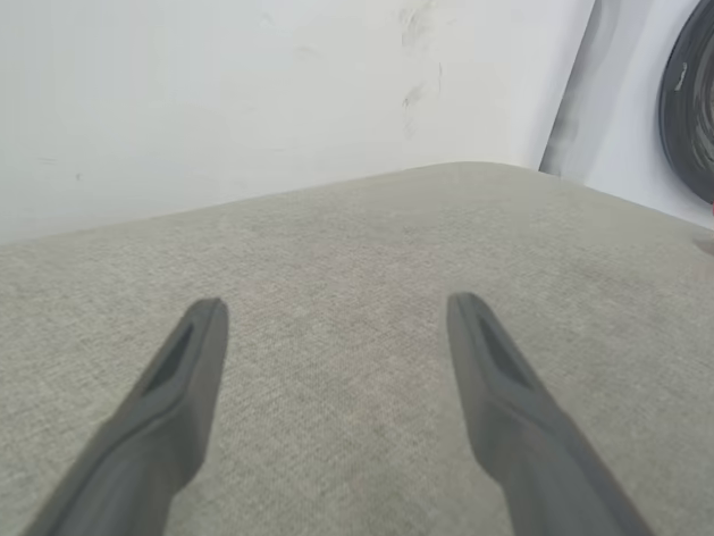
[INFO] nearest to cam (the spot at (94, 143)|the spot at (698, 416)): The spot at (698, 416)
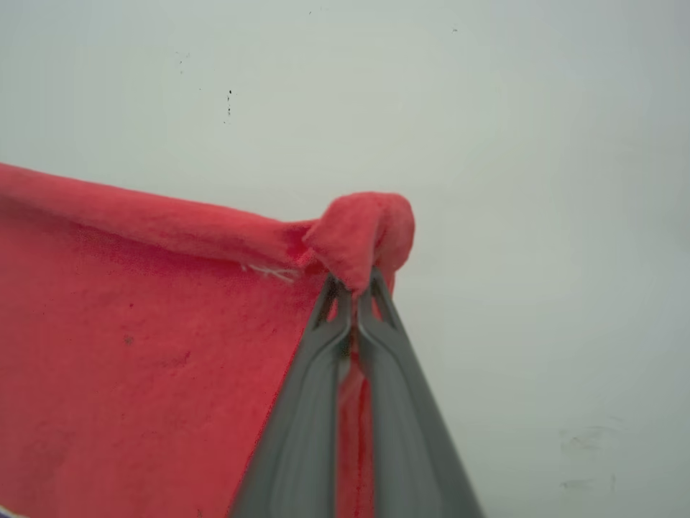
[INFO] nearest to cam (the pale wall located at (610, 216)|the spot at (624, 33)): The spot at (624, 33)
